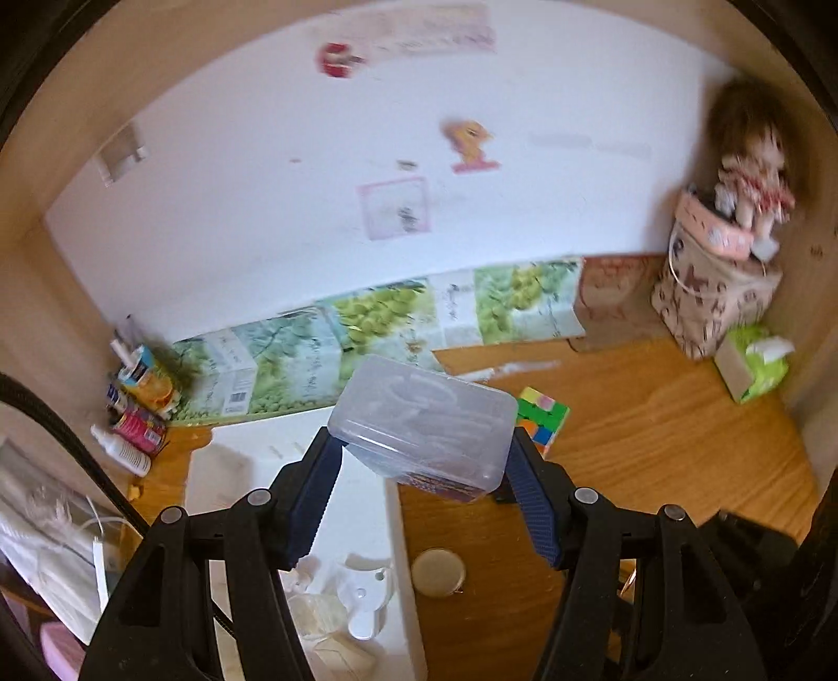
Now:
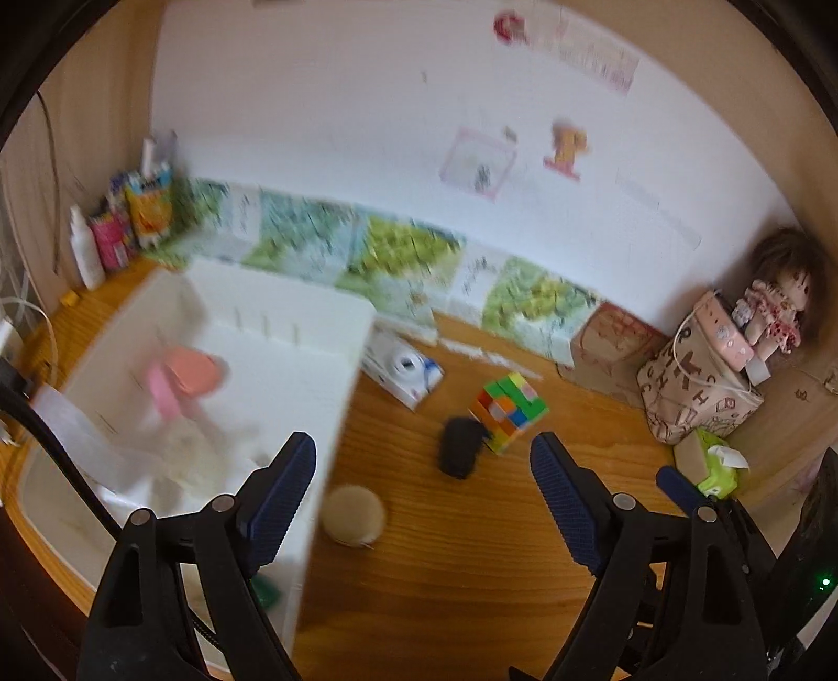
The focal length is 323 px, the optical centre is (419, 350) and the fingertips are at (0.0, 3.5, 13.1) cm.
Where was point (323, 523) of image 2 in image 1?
[417, 589]
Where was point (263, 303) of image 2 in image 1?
[286, 435]
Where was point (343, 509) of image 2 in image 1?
[428, 573]
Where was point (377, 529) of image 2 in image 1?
[461, 575]
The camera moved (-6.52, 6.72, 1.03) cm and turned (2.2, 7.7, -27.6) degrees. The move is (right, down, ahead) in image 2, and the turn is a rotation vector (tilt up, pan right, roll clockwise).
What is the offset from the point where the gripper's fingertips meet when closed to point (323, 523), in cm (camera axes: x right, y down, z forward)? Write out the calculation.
Same point in image 1: (417, 589)
Lens distortion: too large to triangulate
Estimated depth ≈ 21.8 cm
Right of the camera ≈ -7.5 cm
Down from the camera ≈ 13.5 cm
From the fingertips = (right, down, depth) - fingertips = (-7.5, 13.5, 21.8) - (0.0, 3.5, 13.1) = (-7.5, 10.0, 8.7) cm
Would closing now pinch that exact spot? no
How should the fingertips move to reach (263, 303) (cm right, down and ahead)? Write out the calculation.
Same point in image 1: (286, 435)
Lens distortion: too large to triangulate
Estimated depth ≈ 30.4 cm
Right of the camera ≈ -16.2 cm
Down from the camera ≈ -4.9 cm
From the fingertips = (right, down, depth) - fingertips = (-16.2, -4.9, 30.4) - (0.0, 3.5, 13.1) = (-16.2, -8.4, 17.3) cm
Would closing now pinch that exact spot? no
